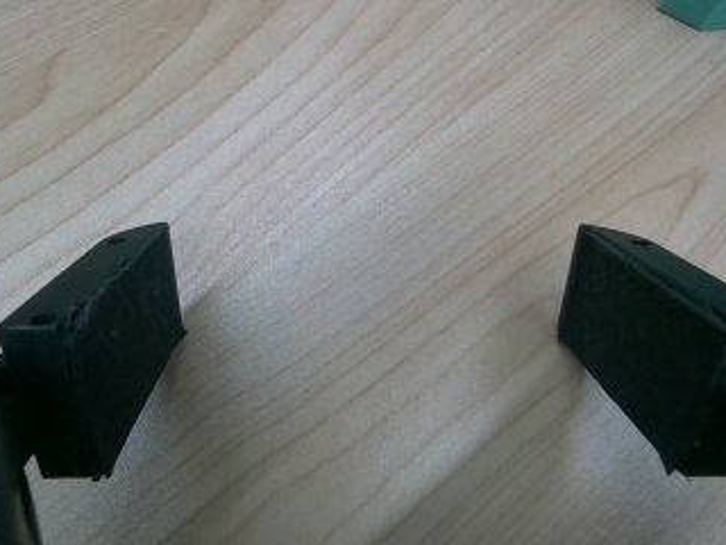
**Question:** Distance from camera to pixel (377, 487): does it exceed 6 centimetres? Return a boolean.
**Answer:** True

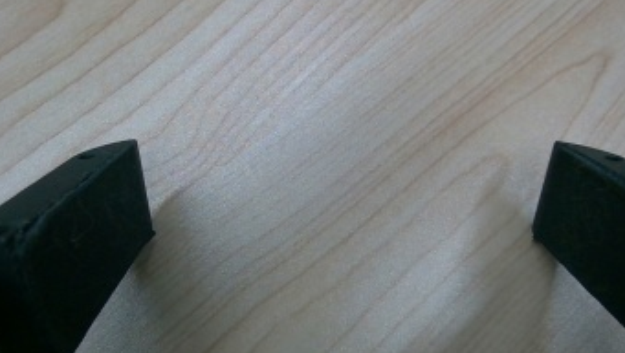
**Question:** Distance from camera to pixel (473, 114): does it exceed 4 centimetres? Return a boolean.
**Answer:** True

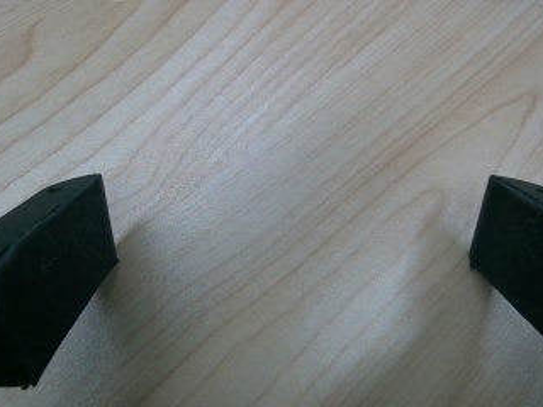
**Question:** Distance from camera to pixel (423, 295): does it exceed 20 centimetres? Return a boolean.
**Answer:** False

